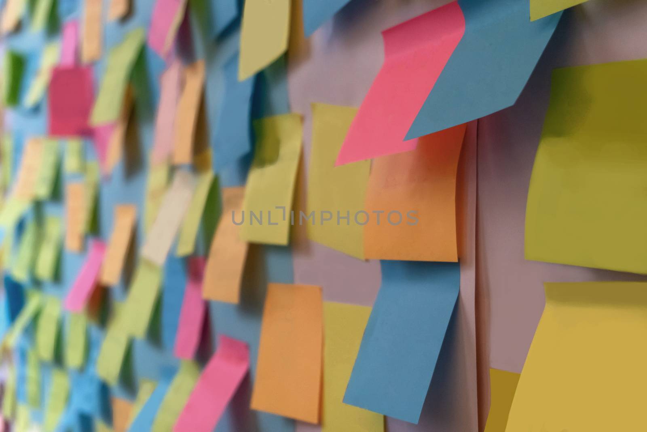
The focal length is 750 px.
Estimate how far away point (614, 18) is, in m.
0.30
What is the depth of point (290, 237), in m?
0.43
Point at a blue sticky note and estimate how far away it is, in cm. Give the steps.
Pixel: (403, 337)
Edge pixels: (377, 411), (430, 262)
Size in pixels = sqrt((430 - 377)^2 + (411 - 262)^2) = 158 px
True size ≈ 7.5 cm
Distance from the camera = focal length * true size / size in pixels = 750 * 7.5 / 158 = 35.6 cm
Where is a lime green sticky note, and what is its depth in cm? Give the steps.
Pixel: (117, 77)
Edge pixels: (99, 124), (136, 28)
Size in pixels = sqrt((136 - 99)^2 + (124 - 28)^2) = 103 px
True size ≈ 7.8 cm
Distance from the camera = focal length * true size / size in pixels = 750 * 7.8 / 103 = 56.8 cm
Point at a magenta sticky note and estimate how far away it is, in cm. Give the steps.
Pixel: (191, 313)
Edge pixels: (185, 358), (198, 257)
Size in pixels = sqrt((198 - 185)^2 + (358 - 257)^2) = 102 px
True size ≈ 6.9 cm
Distance from the camera = focal length * true size / size in pixels = 750 * 6.9 / 102 = 50.7 cm
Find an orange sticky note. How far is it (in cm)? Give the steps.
Pixel: (290, 352)
Edge pixels: (286, 416), (294, 285)
Size in pixels = sqrt((294 - 286)^2 + (416 - 285)^2) = 131 px
True size ≈ 7.5 cm
Distance from the camera = focal length * true size / size in pixels = 750 * 7.5 / 131 = 42.9 cm
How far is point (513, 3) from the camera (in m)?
0.33
